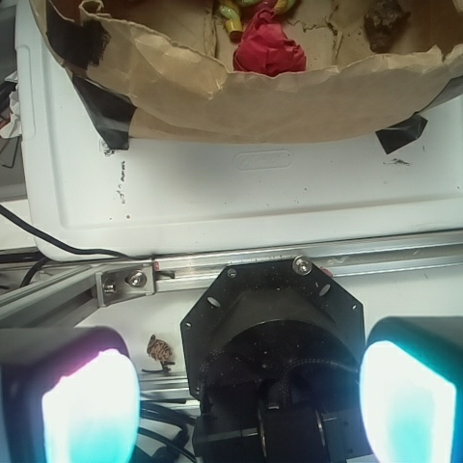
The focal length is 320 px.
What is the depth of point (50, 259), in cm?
31.3
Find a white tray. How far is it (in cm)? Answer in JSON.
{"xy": [281, 193], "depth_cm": 28.2}
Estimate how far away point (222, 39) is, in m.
0.264
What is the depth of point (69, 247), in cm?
29.6
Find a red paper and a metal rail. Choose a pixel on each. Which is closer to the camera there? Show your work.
Red paper: at (269, 48), depth ≈ 22.7 cm
Metal rail: at (426, 251), depth ≈ 27.5 cm
Compare the depths: 22.7 < 27.5
Closer: red paper
